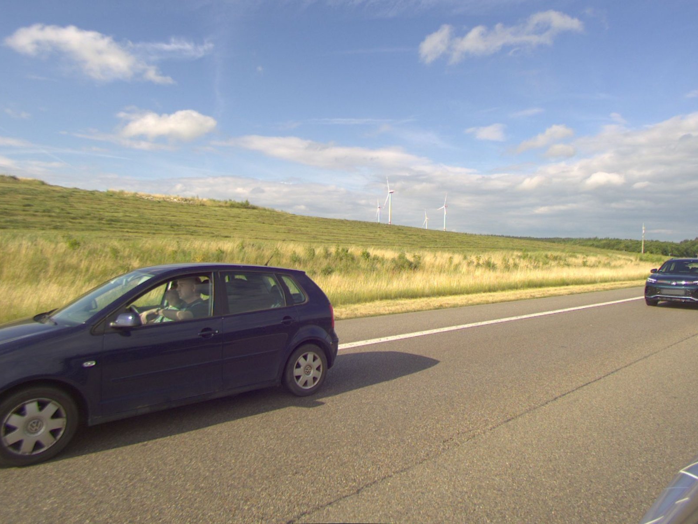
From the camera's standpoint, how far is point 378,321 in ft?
35.6

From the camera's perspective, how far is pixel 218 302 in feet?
13.9

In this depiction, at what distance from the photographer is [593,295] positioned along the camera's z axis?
19220mm

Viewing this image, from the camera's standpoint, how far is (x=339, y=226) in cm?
6825

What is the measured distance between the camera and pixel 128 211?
47.5 m

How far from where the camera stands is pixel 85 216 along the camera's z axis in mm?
38757

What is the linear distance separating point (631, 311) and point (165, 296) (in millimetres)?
13287

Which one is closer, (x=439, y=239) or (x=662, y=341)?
(x=662, y=341)

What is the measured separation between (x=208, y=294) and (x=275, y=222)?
186 feet

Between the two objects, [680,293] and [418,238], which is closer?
[680,293]

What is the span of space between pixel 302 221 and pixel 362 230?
9505 millimetres

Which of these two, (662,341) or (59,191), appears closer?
(662,341)

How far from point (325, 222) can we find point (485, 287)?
177ft

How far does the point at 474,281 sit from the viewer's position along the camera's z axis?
21.3m

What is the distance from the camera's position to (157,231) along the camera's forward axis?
1509 inches

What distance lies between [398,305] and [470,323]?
454 cm

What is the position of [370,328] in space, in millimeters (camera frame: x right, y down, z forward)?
(465, 1396, 9557)

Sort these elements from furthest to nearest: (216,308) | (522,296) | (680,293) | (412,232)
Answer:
1. (412,232)
2. (522,296)
3. (680,293)
4. (216,308)

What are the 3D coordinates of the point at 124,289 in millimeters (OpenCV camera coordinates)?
(-2403, 285, 4633)

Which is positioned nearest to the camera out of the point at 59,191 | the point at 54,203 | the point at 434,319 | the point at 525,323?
the point at 525,323

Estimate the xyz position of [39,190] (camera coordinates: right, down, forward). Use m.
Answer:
(-39.83, -8.93, 55.48)

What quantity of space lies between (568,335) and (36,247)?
2499 centimetres

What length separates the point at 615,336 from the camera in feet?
28.2
